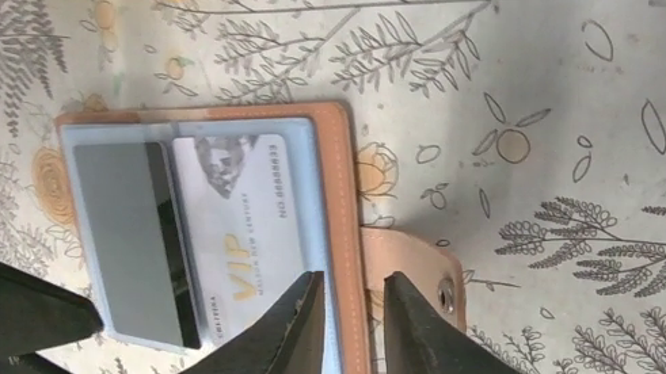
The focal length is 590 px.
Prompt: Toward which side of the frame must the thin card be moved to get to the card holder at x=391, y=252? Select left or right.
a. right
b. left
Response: a.

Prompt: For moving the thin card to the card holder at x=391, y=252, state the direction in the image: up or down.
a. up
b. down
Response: b.

